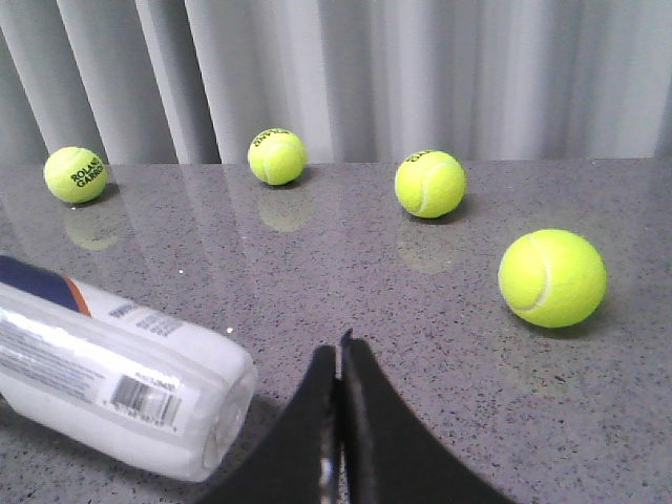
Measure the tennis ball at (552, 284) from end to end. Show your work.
True size ≈ 6.3 cm
Edges: (552, 229), (552, 327)
Size in the image = 327 − 229 = 98 px
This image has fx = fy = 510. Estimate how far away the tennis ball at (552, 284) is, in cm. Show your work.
Depth = focal length × true size / size in the image = 510 × 6.3 / 98 = 32.8 cm
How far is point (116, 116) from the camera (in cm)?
71.0
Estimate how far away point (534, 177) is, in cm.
56.0
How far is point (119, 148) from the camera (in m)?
0.733
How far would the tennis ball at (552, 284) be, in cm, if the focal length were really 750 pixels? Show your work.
Depth = focal length × true size / size in the image = 750 × 6.3 / 98 = 48.2 cm
